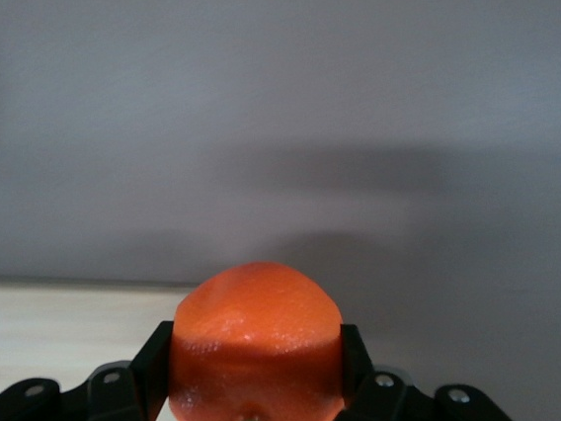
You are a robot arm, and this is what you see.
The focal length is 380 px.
Depth estimate for the orange located at [257, 349], please.
about 5.0 inches
How far into the scene is the spot at [486, 133], counting from the camera?
about 9.6 inches
Range to the spot at [258, 177]?
about 9.6 inches
What is the distance between the camera and the spot at [370, 333]?
about 10.6 inches
